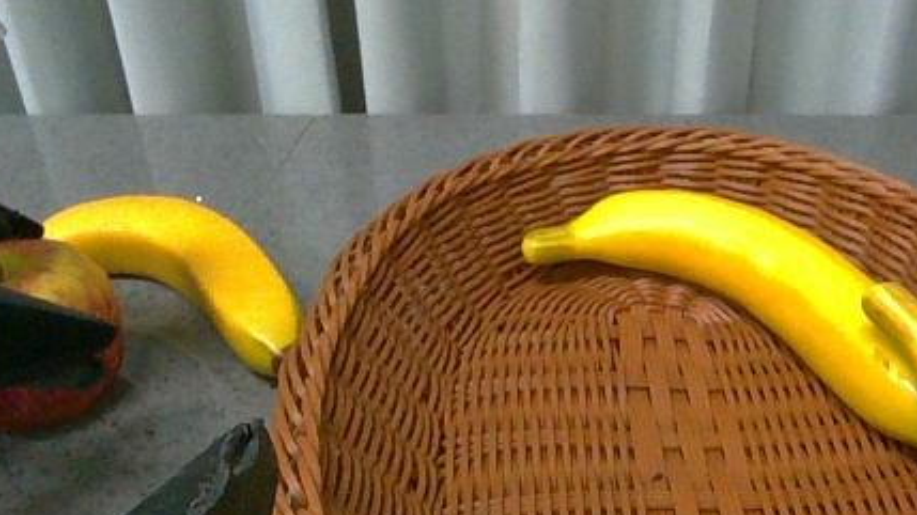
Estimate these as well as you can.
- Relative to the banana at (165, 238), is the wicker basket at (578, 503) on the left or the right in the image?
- Right
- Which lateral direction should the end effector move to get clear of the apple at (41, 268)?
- Right
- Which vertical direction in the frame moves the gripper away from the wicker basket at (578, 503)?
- Up
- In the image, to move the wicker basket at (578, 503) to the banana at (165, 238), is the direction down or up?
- Up
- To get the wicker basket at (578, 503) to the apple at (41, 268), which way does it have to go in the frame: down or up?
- Up
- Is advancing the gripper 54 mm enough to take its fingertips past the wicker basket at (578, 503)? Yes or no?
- No
